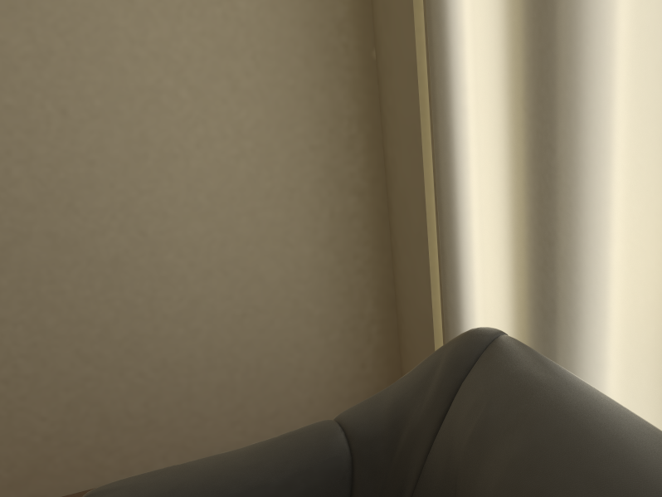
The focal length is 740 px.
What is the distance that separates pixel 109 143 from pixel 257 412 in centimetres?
108

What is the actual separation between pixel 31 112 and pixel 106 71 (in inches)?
9.6

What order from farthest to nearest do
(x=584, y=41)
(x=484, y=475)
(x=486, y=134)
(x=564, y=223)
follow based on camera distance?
(x=486, y=134) → (x=564, y=223) → (x=584, y=41) → (x=484, y=475)

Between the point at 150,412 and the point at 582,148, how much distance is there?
5.81ft

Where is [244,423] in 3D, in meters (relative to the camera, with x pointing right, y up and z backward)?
(-0.31, -0.63, -2.65)

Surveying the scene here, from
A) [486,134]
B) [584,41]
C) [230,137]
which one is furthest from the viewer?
[230,137]

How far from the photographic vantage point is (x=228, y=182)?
2382 mm

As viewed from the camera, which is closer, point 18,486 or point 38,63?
point 38,63

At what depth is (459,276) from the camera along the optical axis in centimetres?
202

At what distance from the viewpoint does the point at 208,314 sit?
249 centimetres

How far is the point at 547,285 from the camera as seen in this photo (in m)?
1.57

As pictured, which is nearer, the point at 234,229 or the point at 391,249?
the point at 234,229

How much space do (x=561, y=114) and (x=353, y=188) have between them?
1166mm

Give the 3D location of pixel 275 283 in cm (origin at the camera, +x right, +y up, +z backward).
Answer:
(-19, -12, -253)

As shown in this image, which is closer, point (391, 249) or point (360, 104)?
point (360, 104)

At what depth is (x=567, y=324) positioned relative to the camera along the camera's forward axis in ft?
4.99

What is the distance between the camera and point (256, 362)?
2593 mm

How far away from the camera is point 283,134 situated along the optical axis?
2387mm

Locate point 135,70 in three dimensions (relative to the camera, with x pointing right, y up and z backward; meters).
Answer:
(-0.58, 0.53, -2.21)

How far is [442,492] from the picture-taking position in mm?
1236

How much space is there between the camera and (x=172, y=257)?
240 cm

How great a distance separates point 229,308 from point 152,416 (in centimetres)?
46

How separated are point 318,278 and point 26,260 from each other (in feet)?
3.08
